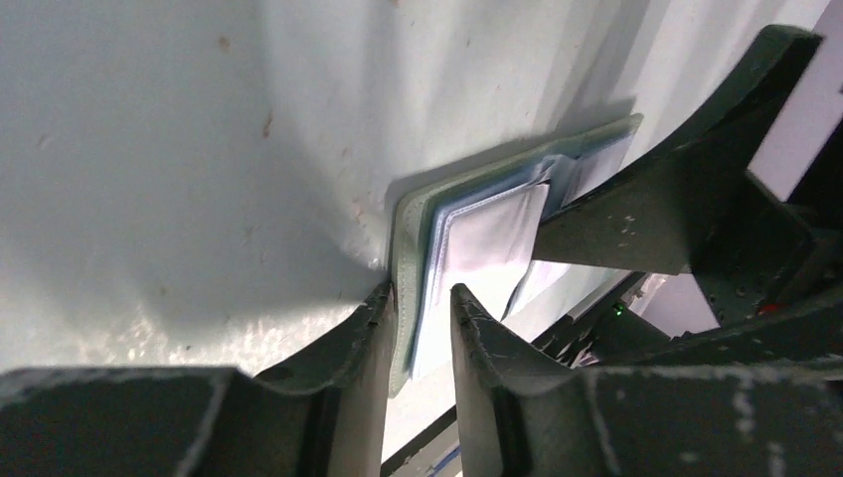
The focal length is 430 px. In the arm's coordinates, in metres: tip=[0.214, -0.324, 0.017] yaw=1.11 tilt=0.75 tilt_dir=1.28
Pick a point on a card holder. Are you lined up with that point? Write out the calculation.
Card holder: pixel (413, 248)
Where the gripper would land, going straight down: (410, 285)
Error right in the image ≈ 0.003 m
Error up in the image ≈ 0.016 m
Image right, in the arm's axes = (cos(yaw), sin(yaw)) = (cos(1.11), sin(1.11)) = (0.445, 0.896)
Image up, in the arm's axes = (-sin(yaw), cos(yaw)) = (-0.896, 0.445)
Move = error right × image right + error up × image up = 0.003 × (0.445, 0.896) + 0.016 × (-0.896, 0.445) = (-0.013, 0.010) m
Target = tip + move = (0.214, -0.324) + (-0.013, 0.010) = (0.201, -0.314) m
Length of the move = √((-0.013)² + 0.010²) = 0.016 m
Lined up (within 0.02 m)? 0.016 < 0.02, so yes
